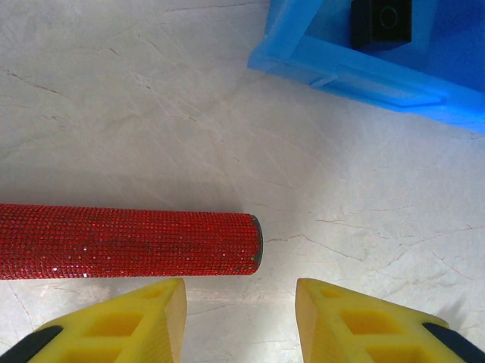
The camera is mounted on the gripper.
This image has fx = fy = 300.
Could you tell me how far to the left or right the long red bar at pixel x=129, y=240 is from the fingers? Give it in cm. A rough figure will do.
Estimate: 6cm left.

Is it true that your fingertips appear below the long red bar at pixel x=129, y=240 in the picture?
Yes.

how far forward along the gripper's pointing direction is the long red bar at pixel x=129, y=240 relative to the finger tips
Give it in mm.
That'd be 59mm.

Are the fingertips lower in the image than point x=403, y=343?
No.

